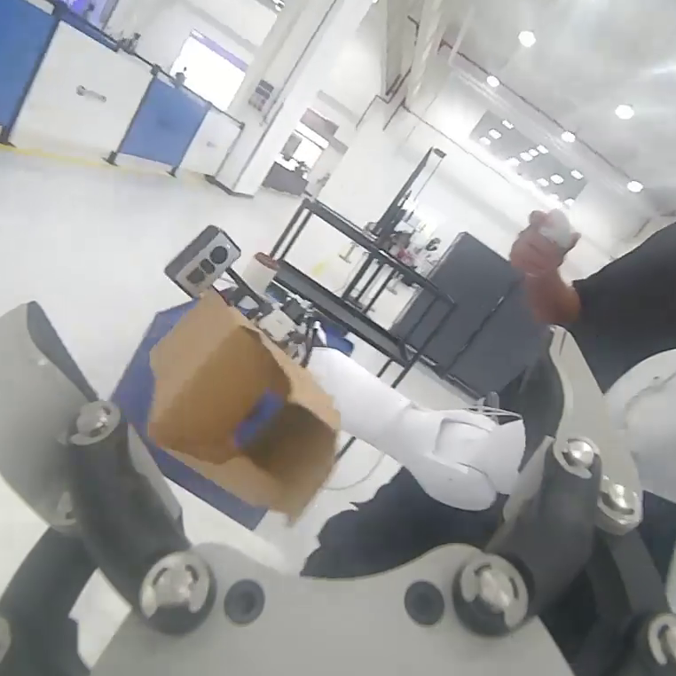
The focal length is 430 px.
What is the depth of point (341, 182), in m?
7.161
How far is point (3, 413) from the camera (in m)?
0.079
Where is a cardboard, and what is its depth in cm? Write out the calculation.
Pixel: (234, 407)
Edges: (195, 470), (286, 355)
Span in pixels = sqrt((286 - 195)^2 + (470 - 355)^2) = 147 px
Physical span: about 7.9 cm
Depth = focal length * physical span / span in pixels = 430 * 7.9 / 147 = 23.1 cm
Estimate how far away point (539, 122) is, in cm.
671.0
